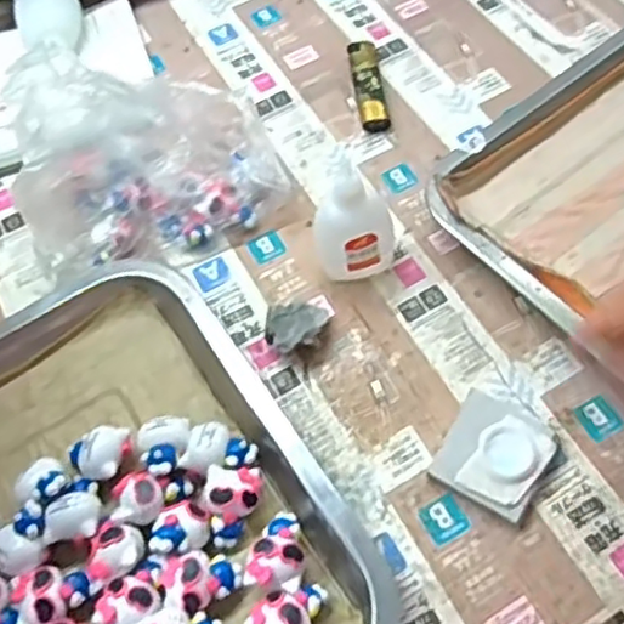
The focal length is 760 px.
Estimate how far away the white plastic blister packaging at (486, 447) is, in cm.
37.6
